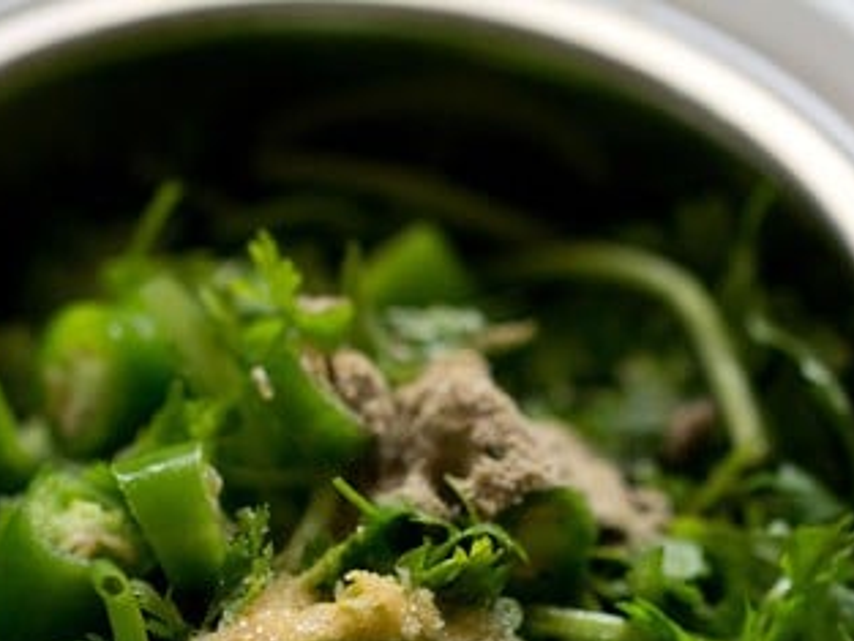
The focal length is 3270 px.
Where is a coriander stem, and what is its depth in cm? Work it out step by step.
Position in the image: (686, 312)
Endpoints: (555, 244), (770, 445)
Size in pixels = sqrt((770 - 555)**2 + (445 - 244)**2) = 294 px
True size ~ 2.3 cm
Depth = focal length * true size / size in pixels = 3270 * 2.3 / 294 = 25.6 cm
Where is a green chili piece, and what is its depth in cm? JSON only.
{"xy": [47, 568], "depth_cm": 21.8}
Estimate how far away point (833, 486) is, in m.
0.244
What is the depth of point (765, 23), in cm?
24.9
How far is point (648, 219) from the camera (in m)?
0.267
